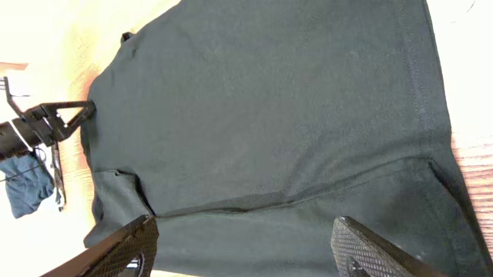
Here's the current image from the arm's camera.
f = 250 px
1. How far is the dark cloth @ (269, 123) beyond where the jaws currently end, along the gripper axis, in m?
0.180
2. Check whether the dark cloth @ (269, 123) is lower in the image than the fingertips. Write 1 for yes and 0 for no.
0
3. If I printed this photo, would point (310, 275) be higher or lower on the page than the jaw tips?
lower
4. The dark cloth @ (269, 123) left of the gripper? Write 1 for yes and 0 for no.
0
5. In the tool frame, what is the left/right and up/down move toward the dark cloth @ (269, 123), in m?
right by 0.027 / down by 0.027
